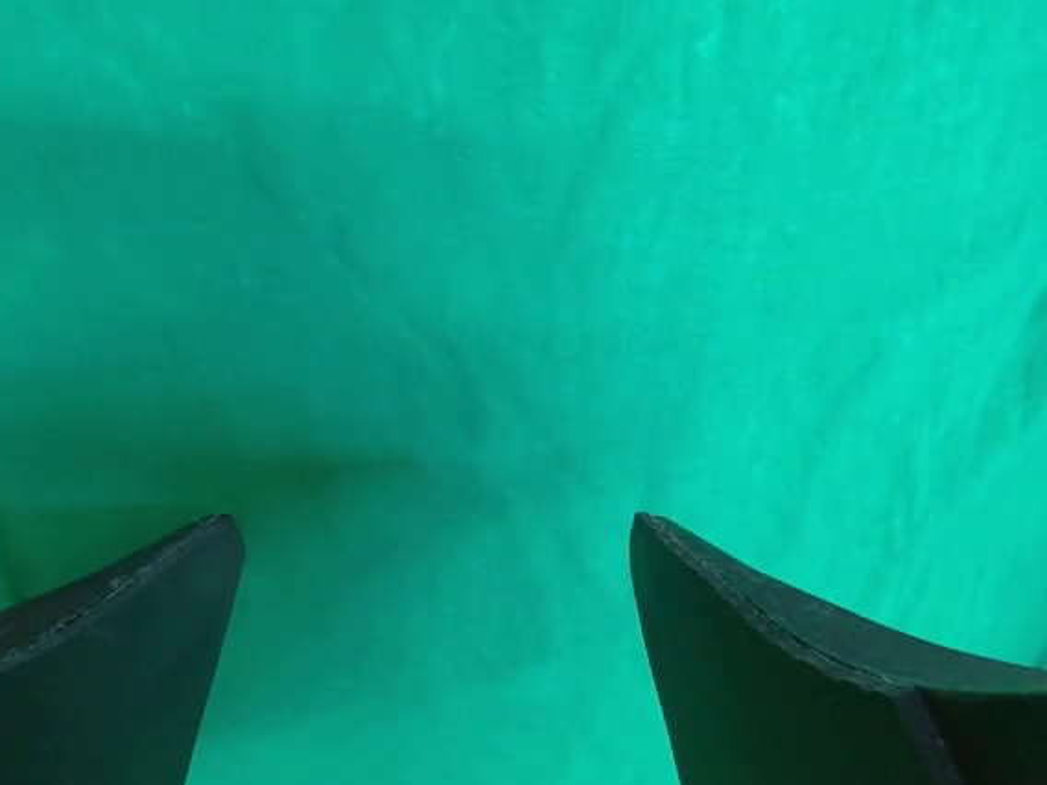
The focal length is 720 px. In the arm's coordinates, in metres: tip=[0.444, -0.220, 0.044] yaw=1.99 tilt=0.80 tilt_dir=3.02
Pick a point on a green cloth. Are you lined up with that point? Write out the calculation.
Green cloth: pixel (430, 288)
Spot straight below the gripper: (390, 500)
Gap right in the picture ~ 0.010 m
Gap up in the picture ~ 0.048 m
Picture right, in the arm's axes = (cos(yaw), sin(yaw)) = (cos(1.99), sin(1.99)) = (-0.407, 0.913)
Picture up, in the arm's axes = (-sin(yaw), cos(yaw)) = (-0.913, -0.407)
Move = gap right * picture right + gap up * picture up = 0.010 * (-0.407, 0.913) + 0.048 * (-0.913, -0.407) = (-0.048, -0.010) m
Goal = tip + move = (0.444, -0.220) + (-0.048, -0.010) = (0.396, -0.230) m
Length of the move = sqrt((-0.048)**2 + (-0.010)**2) = 0.049 m
Lined up (within 0.02 m)? 0.049 >= 0.02, so no
